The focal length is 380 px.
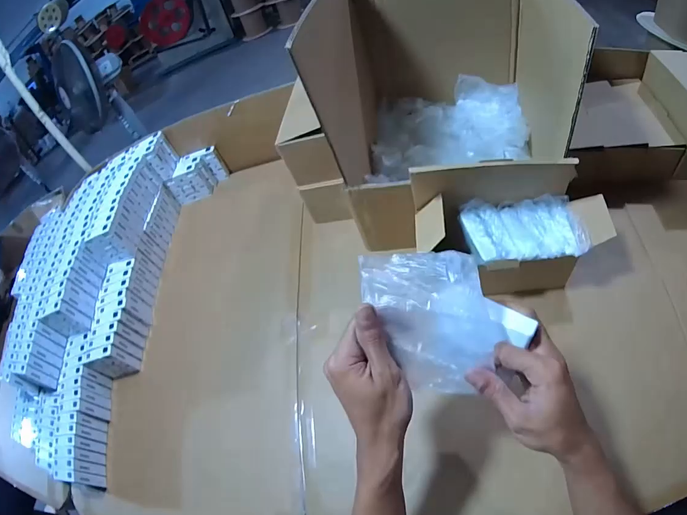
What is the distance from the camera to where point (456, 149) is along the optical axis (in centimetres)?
57.9

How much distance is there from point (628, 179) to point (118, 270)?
98.6 cm

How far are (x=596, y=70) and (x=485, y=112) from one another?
261 millimetres

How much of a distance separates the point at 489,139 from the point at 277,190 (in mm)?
423

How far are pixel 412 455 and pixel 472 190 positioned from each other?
362 millimetres

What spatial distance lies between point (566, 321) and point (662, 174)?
37.4cm

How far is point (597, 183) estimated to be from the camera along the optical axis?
1.718 feet

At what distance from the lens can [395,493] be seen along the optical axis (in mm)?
292

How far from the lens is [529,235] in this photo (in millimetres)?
451

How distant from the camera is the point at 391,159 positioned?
631 millimetres

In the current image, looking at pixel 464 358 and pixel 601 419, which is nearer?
pixel 464 358

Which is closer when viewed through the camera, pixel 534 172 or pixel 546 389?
pixel 546 389

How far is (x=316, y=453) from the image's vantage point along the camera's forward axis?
0.469 m

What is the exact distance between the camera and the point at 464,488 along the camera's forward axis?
0.396 meters

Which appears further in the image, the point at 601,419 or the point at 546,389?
the point at 601,419

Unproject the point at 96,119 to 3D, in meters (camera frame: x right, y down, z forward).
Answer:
(-1.058, -0.575, 1.244)

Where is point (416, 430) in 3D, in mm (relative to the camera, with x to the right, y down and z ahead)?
(89, 228, 451)

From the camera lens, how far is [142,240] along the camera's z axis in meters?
0.713

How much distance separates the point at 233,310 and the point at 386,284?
413mm

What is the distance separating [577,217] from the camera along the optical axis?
43.6 centimetres

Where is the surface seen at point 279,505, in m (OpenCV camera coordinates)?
(-0.109, 0.339, 0.440)
